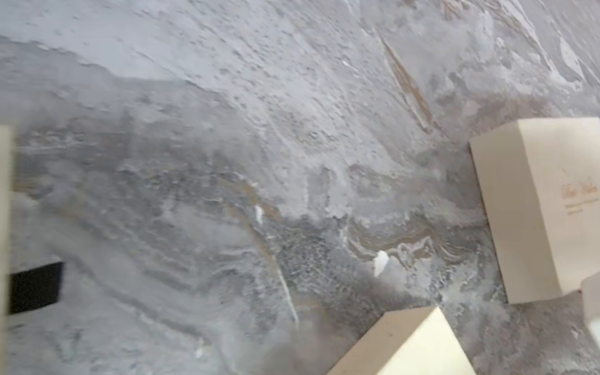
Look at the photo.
Q: the depth at pixel [520, 65] (inches)?
A: 12.6in
Q: How far off is pixel [103, 140] from whoever took this picture (inches)?
A: 7.3in
Q: Estimate the distance between the camera and pixel [20, 96]. Use inches.
A: 7.0in
Q: From where this photo was taken, how far away is pixel [172, 250] (inches)?
A: 7.3in
